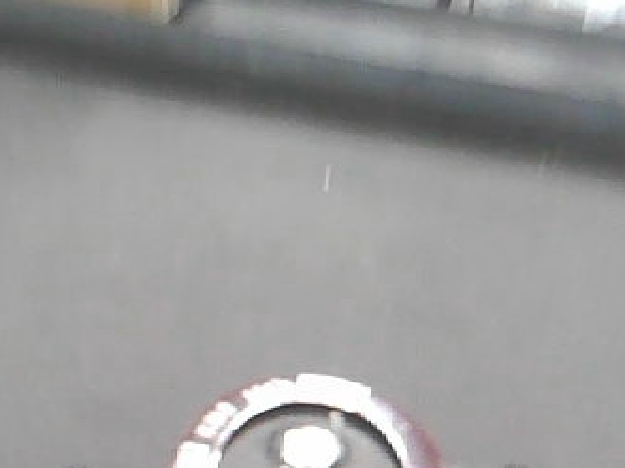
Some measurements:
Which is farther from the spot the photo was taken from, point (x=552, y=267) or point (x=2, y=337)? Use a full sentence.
Measured from the camera, the farther of point (x=552, y=267) and point (x=2, y=337) is point (x=552, y=267).
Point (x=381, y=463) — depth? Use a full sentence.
The z-distance from the camera to point (x=381, y=463) is 4.0 inches.
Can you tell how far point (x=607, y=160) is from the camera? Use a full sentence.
Point (x=607, y=160) is at a depth of 36.5 inches.
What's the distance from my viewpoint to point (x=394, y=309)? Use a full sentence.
Seen from the camera, point (x=394, y=309) lies at a depth of 27.5 inches.
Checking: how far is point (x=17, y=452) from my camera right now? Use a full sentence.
The image puts point (x=17, y=452) at a depth of 21.0 inches.
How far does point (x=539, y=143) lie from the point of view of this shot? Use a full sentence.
The camera is separated from point (x=539, y=143) by 36.8 inches.
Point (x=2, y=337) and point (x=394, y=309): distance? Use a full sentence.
The segment joining point (x=2, y=337) and point (x=394, y=309) has a length of 11.1 inches.
